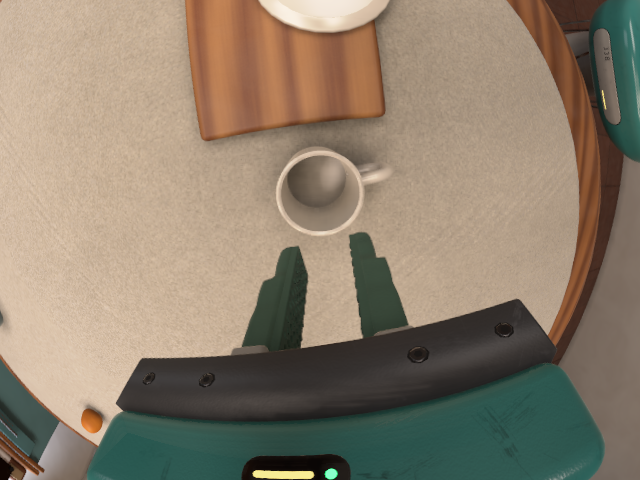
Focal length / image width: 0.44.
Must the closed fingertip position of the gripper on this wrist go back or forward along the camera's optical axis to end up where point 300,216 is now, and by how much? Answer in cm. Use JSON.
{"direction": "forward", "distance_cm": 12.2}

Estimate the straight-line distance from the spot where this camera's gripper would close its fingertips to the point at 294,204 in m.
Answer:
0.150

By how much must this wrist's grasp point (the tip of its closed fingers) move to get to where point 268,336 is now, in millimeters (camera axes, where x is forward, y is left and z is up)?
(-63, 21, -24)

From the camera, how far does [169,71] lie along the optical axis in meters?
0.248

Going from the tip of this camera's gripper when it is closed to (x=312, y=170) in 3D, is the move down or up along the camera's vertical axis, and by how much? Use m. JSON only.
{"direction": "up", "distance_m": 0.083}

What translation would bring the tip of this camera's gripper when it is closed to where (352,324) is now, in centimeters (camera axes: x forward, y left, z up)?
(24.2, -4.2, -11.3)

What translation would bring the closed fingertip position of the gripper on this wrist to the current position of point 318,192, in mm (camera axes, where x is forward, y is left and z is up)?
(158, 6, 61)

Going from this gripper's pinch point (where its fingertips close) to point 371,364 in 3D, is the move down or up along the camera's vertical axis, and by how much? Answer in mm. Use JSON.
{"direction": "down", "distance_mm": 18}

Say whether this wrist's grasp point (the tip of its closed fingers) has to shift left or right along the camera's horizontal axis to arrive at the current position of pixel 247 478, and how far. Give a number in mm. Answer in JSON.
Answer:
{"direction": "left", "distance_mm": 17}

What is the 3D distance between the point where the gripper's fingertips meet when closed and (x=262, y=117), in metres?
0.185

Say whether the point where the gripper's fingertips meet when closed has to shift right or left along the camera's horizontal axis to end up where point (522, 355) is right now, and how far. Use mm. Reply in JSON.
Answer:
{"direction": "right", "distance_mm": 37}

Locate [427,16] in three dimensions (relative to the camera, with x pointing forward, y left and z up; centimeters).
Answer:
(23.8, -12.2, 25.5)

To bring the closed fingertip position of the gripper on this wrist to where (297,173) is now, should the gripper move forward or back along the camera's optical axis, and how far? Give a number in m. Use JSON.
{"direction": "forward", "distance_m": 0.148}

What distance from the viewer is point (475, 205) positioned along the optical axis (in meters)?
0.333

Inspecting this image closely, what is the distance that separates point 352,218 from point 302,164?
0.298ft

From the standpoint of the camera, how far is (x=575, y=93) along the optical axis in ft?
0.915

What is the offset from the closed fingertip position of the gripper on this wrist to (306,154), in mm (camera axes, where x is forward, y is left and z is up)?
(73, 15, 78)

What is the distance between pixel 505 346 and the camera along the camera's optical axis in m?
0.048

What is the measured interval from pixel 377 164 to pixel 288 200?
9.7 cm

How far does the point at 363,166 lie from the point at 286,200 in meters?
0.087
